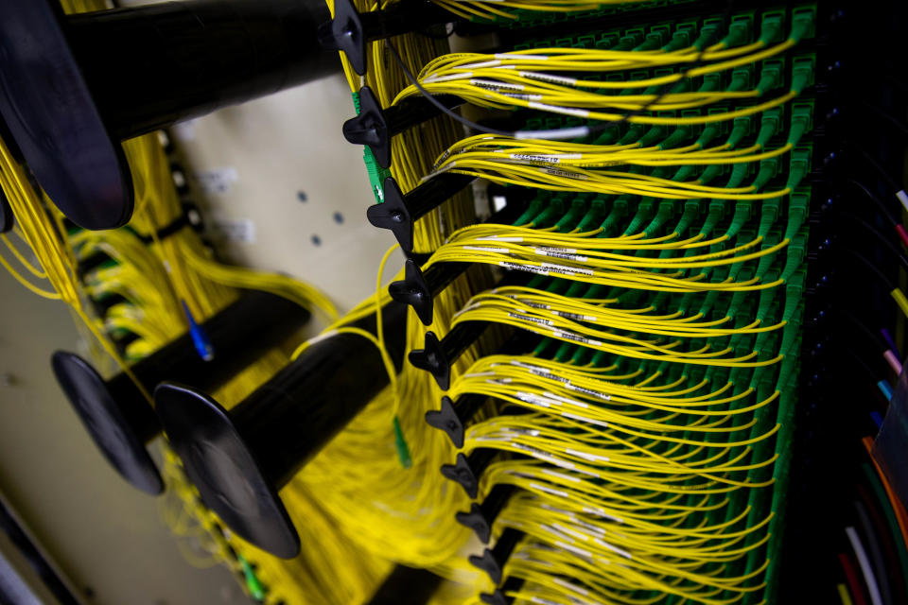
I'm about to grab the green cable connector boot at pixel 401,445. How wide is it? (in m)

0.010 meters

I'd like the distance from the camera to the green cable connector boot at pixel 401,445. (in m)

0.557 meters

